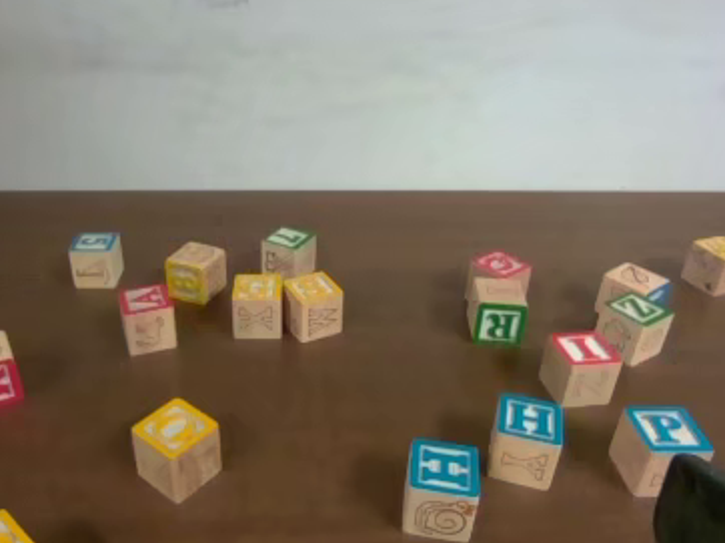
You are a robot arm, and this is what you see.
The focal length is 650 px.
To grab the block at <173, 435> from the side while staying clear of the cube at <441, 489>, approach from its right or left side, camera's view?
Left.

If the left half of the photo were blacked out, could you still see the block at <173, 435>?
No.

